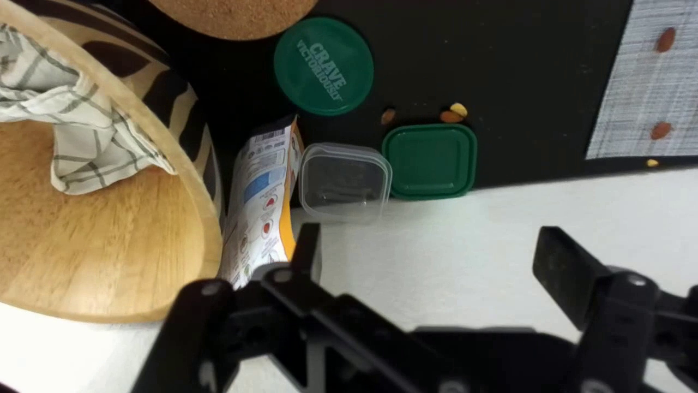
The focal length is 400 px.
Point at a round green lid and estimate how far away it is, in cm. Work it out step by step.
Pixel: (323, 59)
Edges: (287, 30), (360, 103)
Span in the image = √((360 − 287)² + (103 − 30)²) = 103 px
Physical span ≈ 8.8 cm
Depth = focal length × physical span / span in the image = 400 × 8.8 / 103 = 34.2 cm
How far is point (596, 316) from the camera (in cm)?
9.3
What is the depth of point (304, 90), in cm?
37.1
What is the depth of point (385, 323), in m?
0.089
